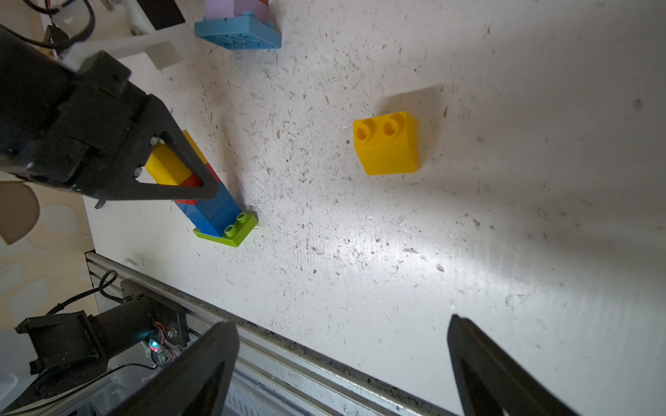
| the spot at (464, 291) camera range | 15 centimeters |
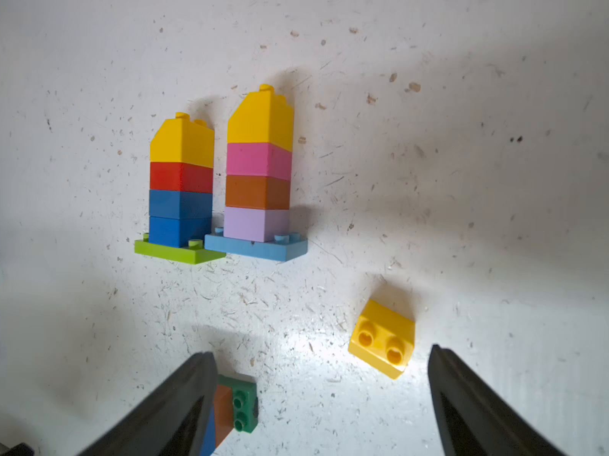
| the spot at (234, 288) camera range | 21 centimeters |
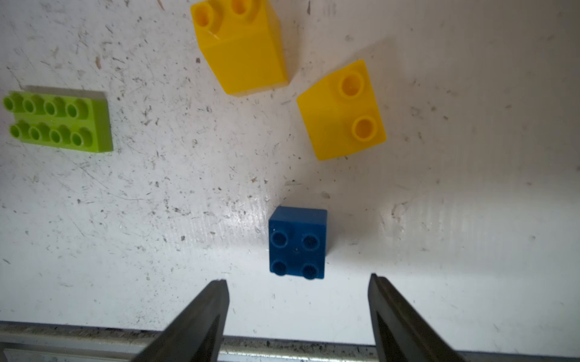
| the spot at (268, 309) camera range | 15 centimeters |
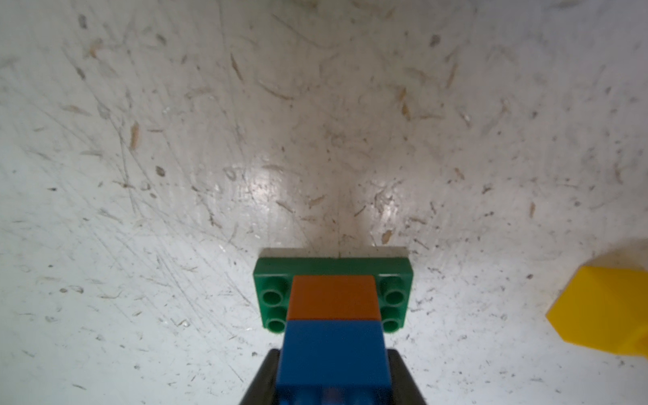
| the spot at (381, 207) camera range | 10 centimeters |
